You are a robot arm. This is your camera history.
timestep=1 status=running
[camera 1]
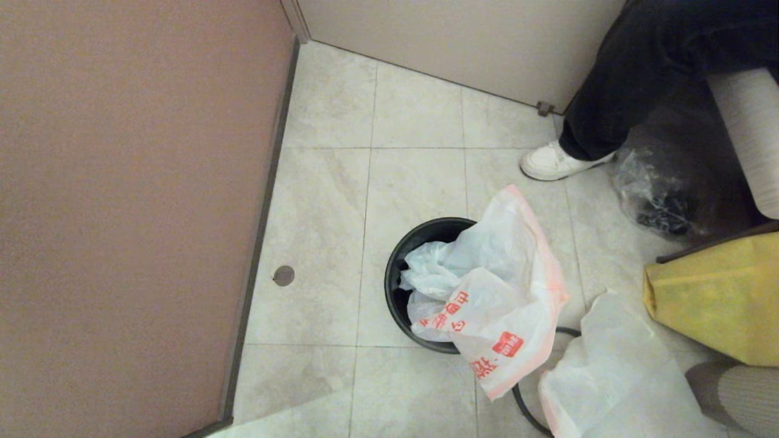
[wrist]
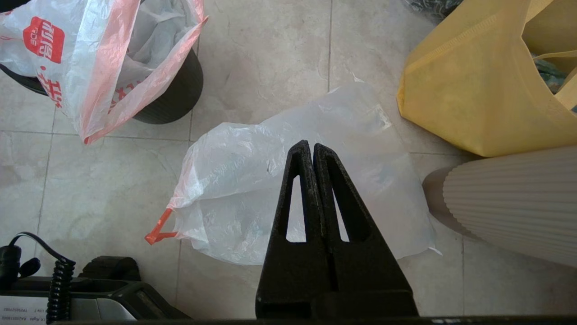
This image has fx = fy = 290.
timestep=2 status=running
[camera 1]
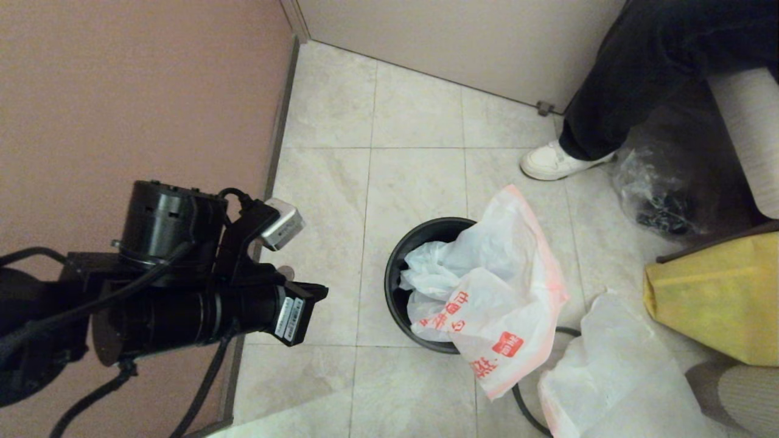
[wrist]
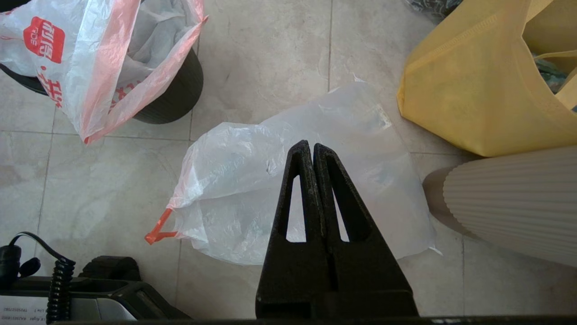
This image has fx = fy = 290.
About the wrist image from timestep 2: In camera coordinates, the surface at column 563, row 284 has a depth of 675 mm.
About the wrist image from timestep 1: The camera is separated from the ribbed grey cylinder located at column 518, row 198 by 408 mm.
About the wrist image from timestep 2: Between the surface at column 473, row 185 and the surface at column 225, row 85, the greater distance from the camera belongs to the surface at column 225, row 85.
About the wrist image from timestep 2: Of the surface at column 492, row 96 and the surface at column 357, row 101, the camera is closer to the surface at column 492, row 96.
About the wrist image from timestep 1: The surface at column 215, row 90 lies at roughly 653 mm from the camera.
